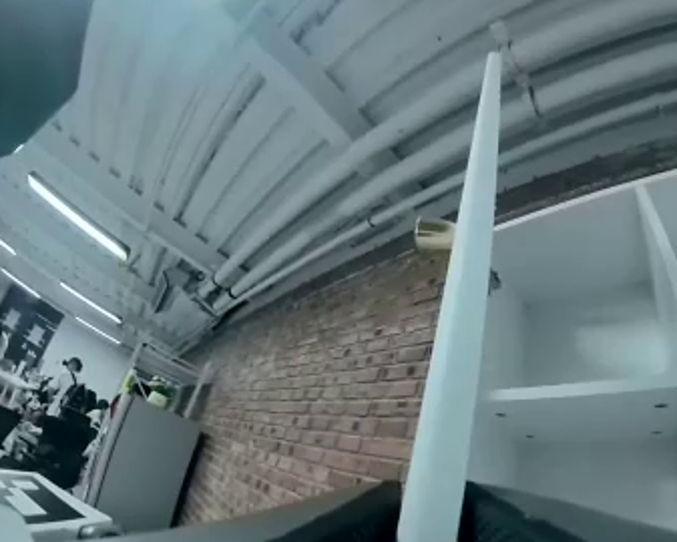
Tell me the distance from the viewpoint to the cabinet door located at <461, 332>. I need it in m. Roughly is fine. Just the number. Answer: 0.10
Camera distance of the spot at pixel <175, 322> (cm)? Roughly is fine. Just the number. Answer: 396
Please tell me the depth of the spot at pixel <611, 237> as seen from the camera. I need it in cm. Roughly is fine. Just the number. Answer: 38
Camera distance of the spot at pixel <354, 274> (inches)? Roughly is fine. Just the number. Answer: 63
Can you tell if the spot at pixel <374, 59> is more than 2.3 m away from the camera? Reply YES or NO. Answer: NO.
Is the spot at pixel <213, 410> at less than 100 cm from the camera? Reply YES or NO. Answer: NO.
